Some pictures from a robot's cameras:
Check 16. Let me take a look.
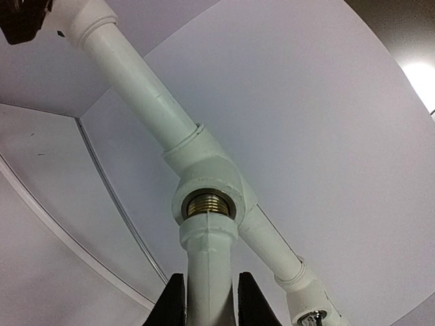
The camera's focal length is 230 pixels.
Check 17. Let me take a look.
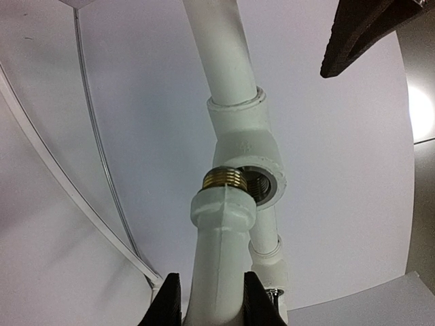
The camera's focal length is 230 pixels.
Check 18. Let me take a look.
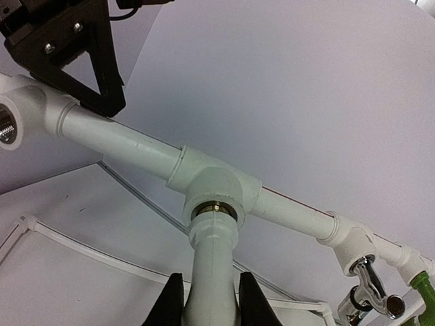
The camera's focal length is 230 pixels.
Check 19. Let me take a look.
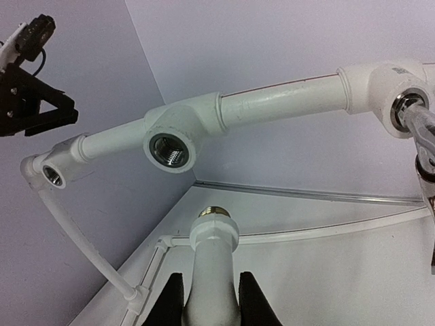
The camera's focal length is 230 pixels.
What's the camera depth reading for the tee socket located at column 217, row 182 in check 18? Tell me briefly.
5.8 inches or so.
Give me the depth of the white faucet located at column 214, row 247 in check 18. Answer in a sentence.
I'd say 4.2 inches.
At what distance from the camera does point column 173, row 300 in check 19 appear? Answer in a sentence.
The depth is 2.8 inches.
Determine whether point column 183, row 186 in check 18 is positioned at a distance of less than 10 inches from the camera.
Yep.
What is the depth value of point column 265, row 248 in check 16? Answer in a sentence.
It's 6.3 inches away.
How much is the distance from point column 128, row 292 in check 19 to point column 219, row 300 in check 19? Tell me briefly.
Estimated: 18.0 inches.
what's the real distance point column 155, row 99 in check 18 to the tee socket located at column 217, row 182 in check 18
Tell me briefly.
Estimated: 23.2 inches.
